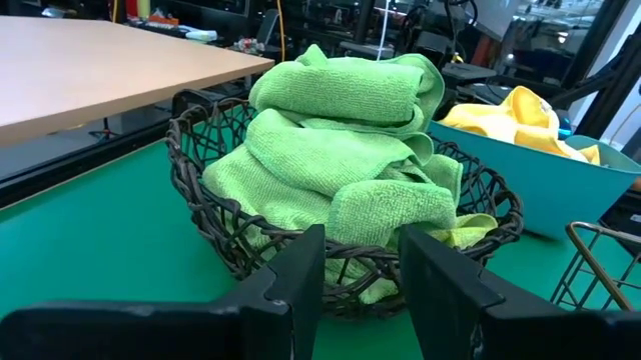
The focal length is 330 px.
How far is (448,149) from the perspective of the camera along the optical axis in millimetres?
400

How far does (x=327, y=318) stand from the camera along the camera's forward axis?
27.1 centimetres

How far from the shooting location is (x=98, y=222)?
318 mm

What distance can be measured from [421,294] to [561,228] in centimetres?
47.8

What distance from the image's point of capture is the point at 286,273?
69mm

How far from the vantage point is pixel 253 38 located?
2235 millimetres

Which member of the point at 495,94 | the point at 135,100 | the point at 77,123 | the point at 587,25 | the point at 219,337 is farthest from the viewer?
the point at 587,25

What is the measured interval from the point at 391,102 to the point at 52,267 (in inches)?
11.86

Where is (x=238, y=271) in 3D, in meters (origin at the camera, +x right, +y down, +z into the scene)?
(-0.059, 0.062, 0.225)

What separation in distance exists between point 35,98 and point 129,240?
1.220 feet

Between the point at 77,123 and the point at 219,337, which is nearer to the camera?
the point at 219,337

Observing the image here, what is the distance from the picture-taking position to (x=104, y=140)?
0.435 meters

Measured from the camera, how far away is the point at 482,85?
3.590ft

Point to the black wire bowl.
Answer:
(195,185)

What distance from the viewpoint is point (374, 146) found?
9.51 inches

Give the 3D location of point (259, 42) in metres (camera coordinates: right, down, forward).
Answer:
(-0.481, -1.069, 2.454)

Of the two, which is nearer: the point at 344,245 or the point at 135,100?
the point at 344,245

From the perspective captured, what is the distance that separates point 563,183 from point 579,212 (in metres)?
0.052
